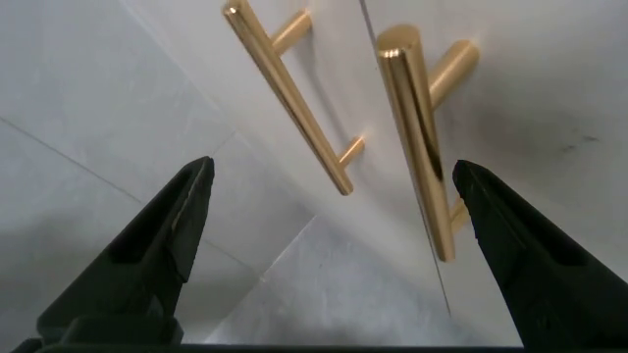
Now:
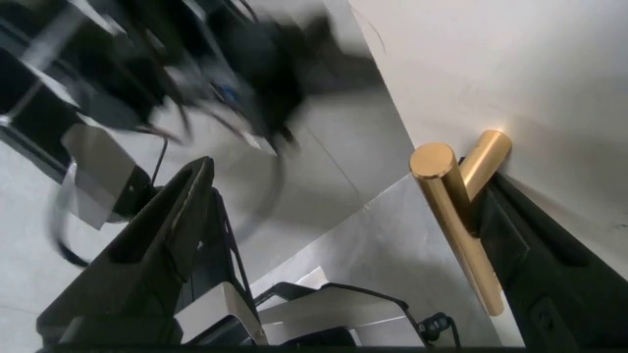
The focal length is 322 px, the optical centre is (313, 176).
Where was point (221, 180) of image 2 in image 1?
hidden
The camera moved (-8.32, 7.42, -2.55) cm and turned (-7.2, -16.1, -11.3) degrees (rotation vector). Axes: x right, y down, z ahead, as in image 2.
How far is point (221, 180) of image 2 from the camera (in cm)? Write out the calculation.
In image 1: hidden, so can't triangulate
Estimated depth ≈ 71.8 cm
